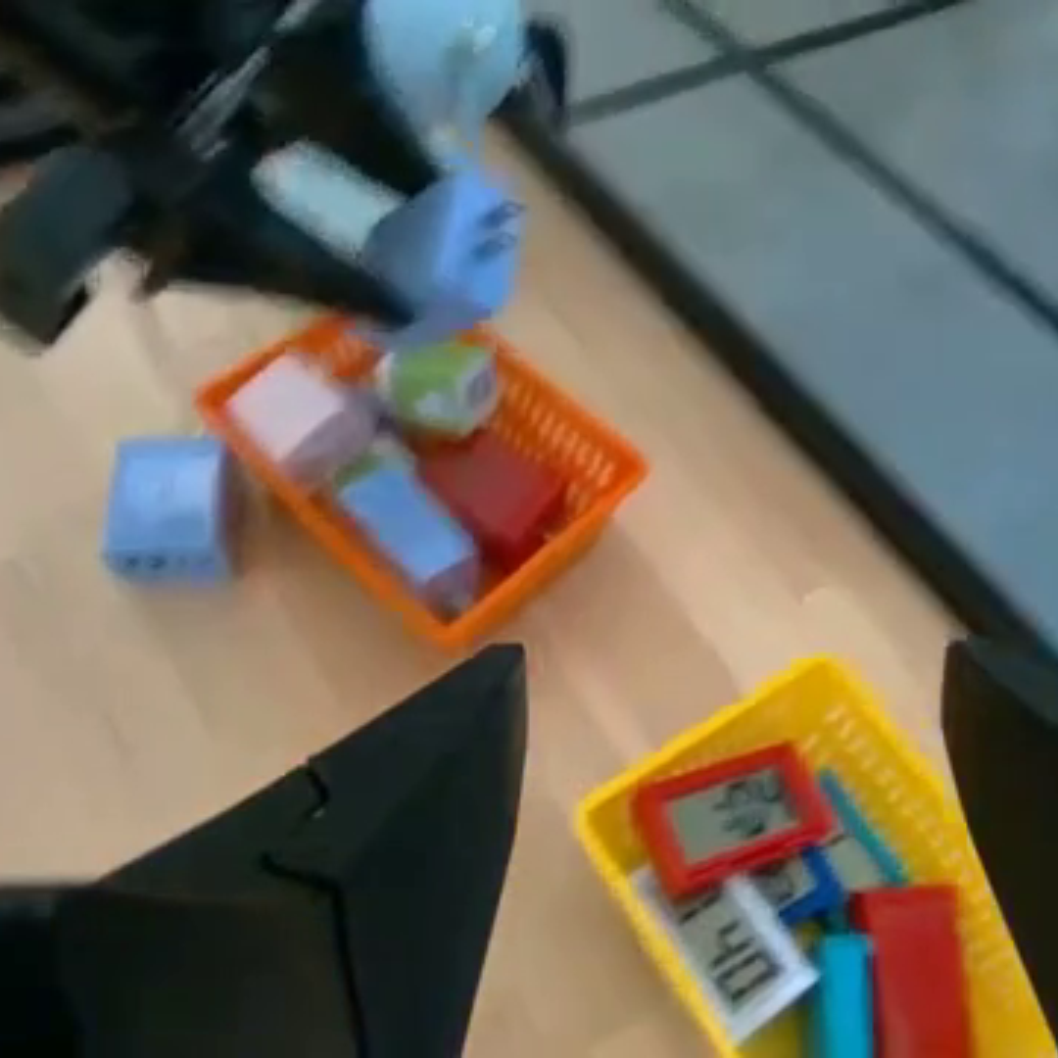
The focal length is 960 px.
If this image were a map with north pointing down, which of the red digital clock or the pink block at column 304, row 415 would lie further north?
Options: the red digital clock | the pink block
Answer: the red digital clock
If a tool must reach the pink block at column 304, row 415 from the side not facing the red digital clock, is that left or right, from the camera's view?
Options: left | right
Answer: left
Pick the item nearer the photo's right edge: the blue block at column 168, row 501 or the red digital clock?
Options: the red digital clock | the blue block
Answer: the red digital clock
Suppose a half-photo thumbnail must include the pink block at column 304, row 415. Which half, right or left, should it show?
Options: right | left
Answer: left
